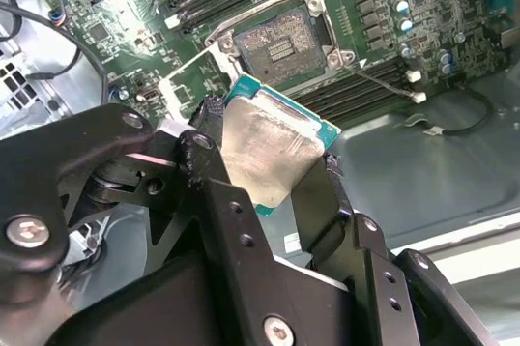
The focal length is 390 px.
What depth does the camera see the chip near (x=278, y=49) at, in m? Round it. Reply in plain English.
Seen from the camera, the chip near (x=278, y=49) lies at a depth of 0.30m.
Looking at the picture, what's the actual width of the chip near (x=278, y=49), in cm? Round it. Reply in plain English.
The breadth of the chip near (x=278, y=49) is about 6cm.
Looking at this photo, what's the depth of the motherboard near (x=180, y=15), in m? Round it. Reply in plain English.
From the viewpoint of this photo, the motherboard near (x=180, y=15) is 0.27m away.
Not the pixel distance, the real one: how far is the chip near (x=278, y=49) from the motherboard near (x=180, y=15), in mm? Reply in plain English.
Measured in 3D, the distance from the chip near (x=278, y=49) to the motherboard near (x=180, y=15) is 78mm.
